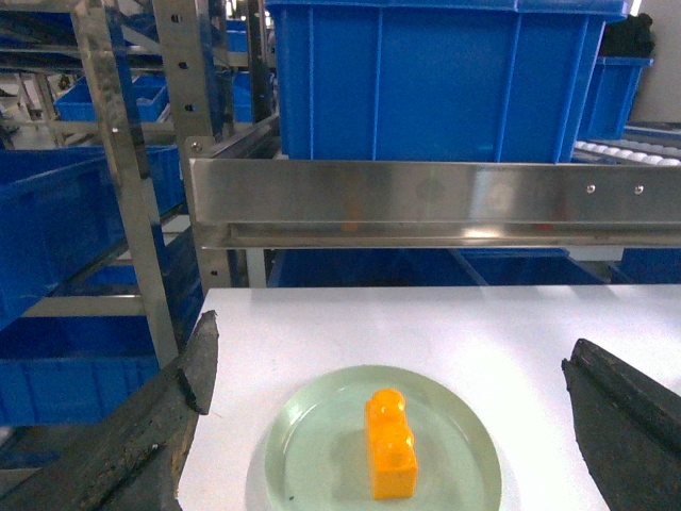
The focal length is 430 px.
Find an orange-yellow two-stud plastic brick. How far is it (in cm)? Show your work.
Pixel: (394, 467)
Edges: (368, 447), (413, 440)
Size in the image = sqrt((413 - 368)^2 + (447 - 440)^2) = 46 px
Physical size: about 3.3 cm
Distance = focal length * physical size / size in the image = 430 * 3.3 / 46 = 30.8 cm
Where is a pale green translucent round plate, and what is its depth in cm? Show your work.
Pixel: (315, 455)
Edges: (267, 438), (490, 438)
Size in the image = 490 - 267 = 223 px
Physical size: about 18.3 cm
Distance = focal length * physical size / size in the image = 430 * 18.3 / 223 = 35.3 cm
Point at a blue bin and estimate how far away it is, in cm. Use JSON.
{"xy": [615, 77], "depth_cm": 92.8}
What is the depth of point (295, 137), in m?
0.446
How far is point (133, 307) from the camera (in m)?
0.648
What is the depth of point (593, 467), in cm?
9.0
